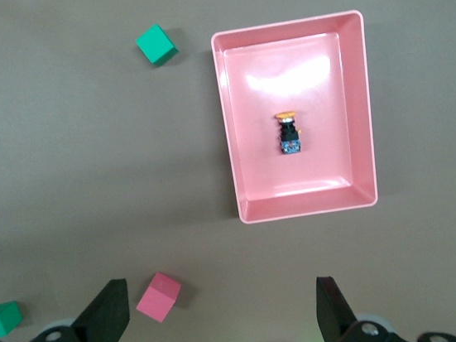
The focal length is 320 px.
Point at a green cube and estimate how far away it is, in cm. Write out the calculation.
Pixel: (156, 45)
Edges: (146, 32), (167, 59)
Apparent size = √((167 - 146)² + (59 - 32)²) = 34 px
Real size ≈ 5.7 cm
Depth = focal length × real size / apparent size = 320 × 5.7 / 34 = 53.6 cm
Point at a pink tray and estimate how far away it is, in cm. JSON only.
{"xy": [303, 67], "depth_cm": 60.1}
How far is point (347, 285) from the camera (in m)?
0.690
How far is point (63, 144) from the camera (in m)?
0.640
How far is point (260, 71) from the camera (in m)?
0.604
